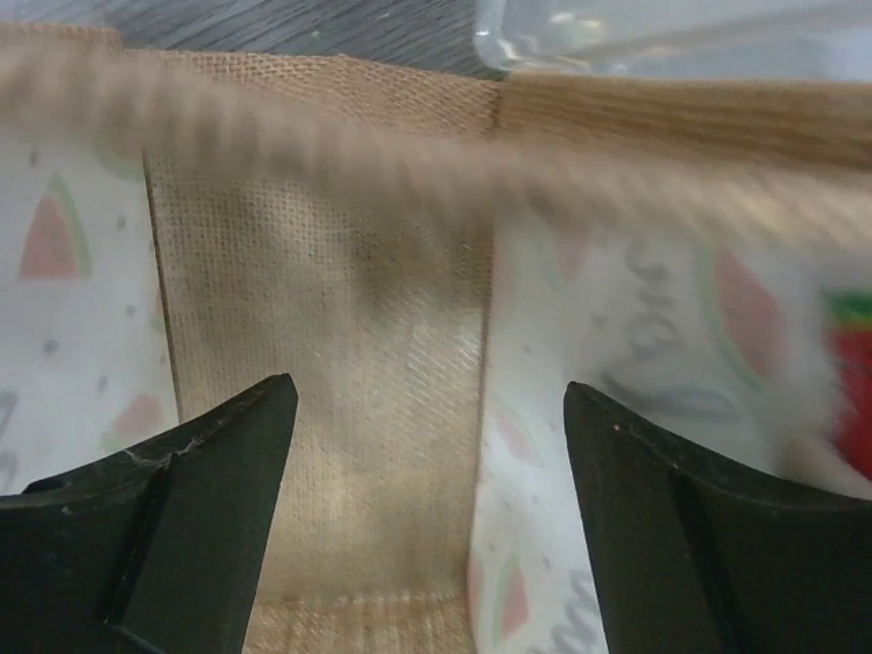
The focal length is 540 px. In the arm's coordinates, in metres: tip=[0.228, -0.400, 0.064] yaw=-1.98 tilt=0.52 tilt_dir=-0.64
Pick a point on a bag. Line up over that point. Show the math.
Bag: at (331, 194)
Spot straight below the gripper: (413, 333)
Error right in the image ≈ -0.025 m
Error up in the image ≈ 0.048 m
Image right, in the arm's axes = (cos(yaw), sin(yaw)) = (cos(-1.98), sin(-1.98)) = (-0.398, -0.917)
Image up, in the arm's axes = (-sin(yaw), cos(yaw)) = (0.917, -0.398)
Move = error right * image right + error up * image up = -0.025 * (-0.398, -0.917) + 0.048 * (0.917, -0.398) = (0.054, 0.004) m
Goal = tip + move = (0.228, -0.400) + (0.054, 0.004) = (0.282, -0.396) m
Distance to move = sqrt(0.054^2 + 0.004^2) = 0.054 m
Lined up before moving (within 0.02 m)? 0.054 >= 0.02, so no
